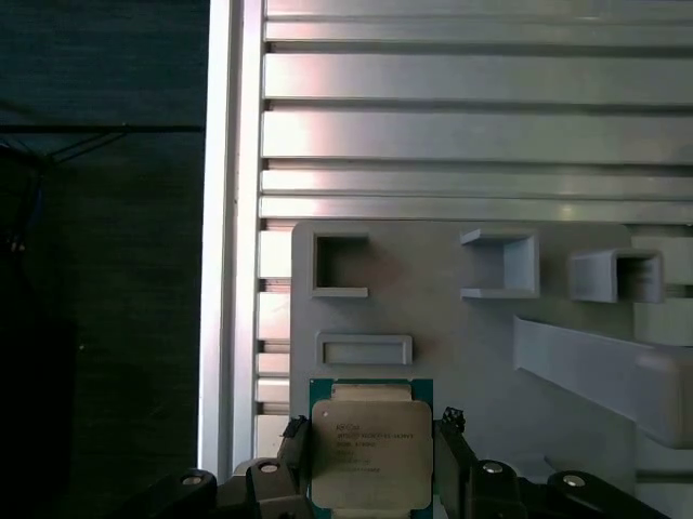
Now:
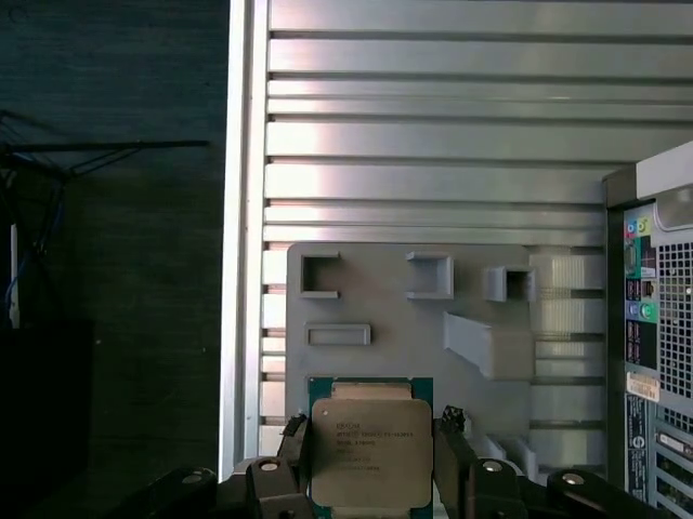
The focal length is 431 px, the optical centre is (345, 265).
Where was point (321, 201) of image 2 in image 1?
[339, 163]
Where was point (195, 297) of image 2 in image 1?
[188, 298]
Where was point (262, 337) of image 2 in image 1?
[257, 352]
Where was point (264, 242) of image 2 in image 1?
[260, 220]
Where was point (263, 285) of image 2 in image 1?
[259, 280]
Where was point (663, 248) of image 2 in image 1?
out of view
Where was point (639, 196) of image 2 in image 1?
out of view
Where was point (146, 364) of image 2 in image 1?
[134, 372]
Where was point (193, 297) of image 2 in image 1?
[185, 298]
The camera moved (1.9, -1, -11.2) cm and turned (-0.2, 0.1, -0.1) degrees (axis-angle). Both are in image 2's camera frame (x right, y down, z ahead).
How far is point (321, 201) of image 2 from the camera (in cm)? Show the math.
In image 1: (339, 163)
Lens distortion: small
With the camera's turn undone = (339, 163) rotated by (0.2, -0.1, 0.1) degrees = (338, 161)
Disparity in y = 161 - 201 = -40 px
Pixels from centre = 161 - 265 = -104 px
Depth = (focal length × move down - pixels from centre × move ahead) / disparity = (431 × (-1) - (-104) × (-11.2)) / (-40) = (-431 - 1164.8) / (-40) = -1595.8 / (-40) = 39.9 cm
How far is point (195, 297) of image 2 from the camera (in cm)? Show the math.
In image 1: (188, 298)
Lens distortion: small
With the camera's turn undone = (188, 298) rotated by (0.2, -0.1, 0.1) degrees = (187, 296)
Disparity in x = 187 - 195 = -8 px, too small to triangulate
Depth by eye ≈ 122.1 cm
